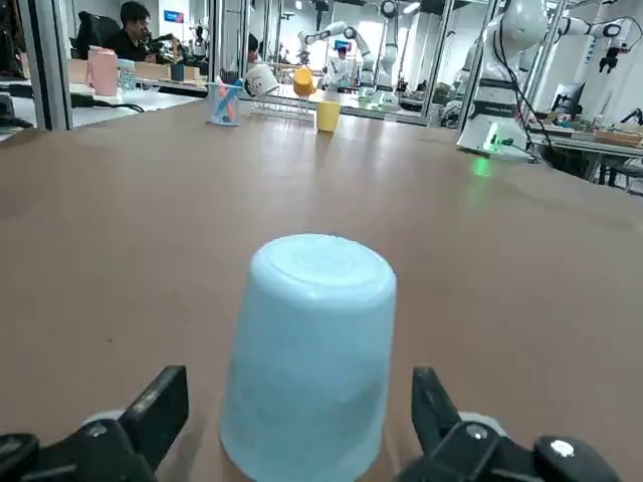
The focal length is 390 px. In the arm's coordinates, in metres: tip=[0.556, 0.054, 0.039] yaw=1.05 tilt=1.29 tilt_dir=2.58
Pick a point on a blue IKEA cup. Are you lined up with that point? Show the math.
Blue IKEA cup: at (309, 351)
Going straight down, the gripper lands at: (302, 372)
Error right in the image ≈ 0.001 m
Error up in the image ≈ -0.016 m (measured in the arm's xy plane; from this camera angle, the point appears above the landing spot)
Image right, in the arm's axes = (cos(yaw), sin(yaw)) = (cos(1.05), sin(1.05)) = (0.498, 0.867)
Image up, in the arm's axes = (-sin(yaw), cos(yaw)) = (-0.867, 0.498)
Move = error right × image right + error up × image up = 0.001 × (0.498, 0.867) + (-0.016) × (-0.867, 0.498) = (0.014, -0.007) m
New position = tip + move = (0.556, 0.054) + (0.014, -0.007) = (0.570, 0.047) m
Distance to move = √(0.014² + (-0.007)²) = 0.016 m
Lined up (within 0.02 m)? 0.016 < 0.02, so yes
